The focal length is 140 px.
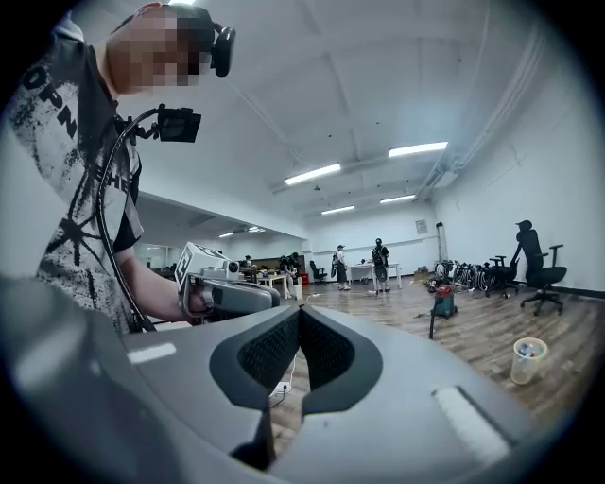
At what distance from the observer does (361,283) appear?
499.6 cm

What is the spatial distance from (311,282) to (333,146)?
497.3cm

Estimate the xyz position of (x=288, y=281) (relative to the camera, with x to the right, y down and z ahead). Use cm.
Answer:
(-35.5, 123.1, 397.4)

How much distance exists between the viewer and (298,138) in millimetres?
2583

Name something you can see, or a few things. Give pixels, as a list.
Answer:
- vacuum cleaner [442, 301]

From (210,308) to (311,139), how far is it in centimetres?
327.5

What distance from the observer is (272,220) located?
13.428ft

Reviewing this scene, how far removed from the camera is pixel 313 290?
15.250 feet

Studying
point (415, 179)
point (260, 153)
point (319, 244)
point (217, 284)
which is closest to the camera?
point (217, 284)

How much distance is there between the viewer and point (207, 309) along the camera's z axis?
165mm

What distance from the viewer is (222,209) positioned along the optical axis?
266.2cm

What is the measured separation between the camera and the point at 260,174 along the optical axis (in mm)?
3527

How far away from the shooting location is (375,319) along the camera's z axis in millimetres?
1919

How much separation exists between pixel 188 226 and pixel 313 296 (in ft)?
19.057

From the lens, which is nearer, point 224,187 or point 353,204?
point 224,187

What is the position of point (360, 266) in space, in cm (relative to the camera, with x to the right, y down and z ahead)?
(214.4, 101.7, 491.5)

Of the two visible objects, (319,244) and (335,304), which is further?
(319,244)

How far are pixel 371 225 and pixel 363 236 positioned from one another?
20.86 inches
